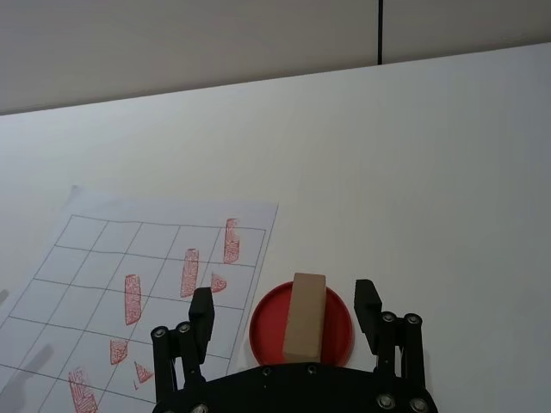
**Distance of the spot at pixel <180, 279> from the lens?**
26.4 cm

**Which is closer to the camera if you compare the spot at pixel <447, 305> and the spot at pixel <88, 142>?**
The spot at pixel <447, 305>

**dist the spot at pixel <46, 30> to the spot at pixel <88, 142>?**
14.1 cm

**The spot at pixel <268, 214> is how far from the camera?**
28.5 cm

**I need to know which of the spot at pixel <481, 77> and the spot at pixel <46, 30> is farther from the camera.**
The spot at pixel <46, 30>

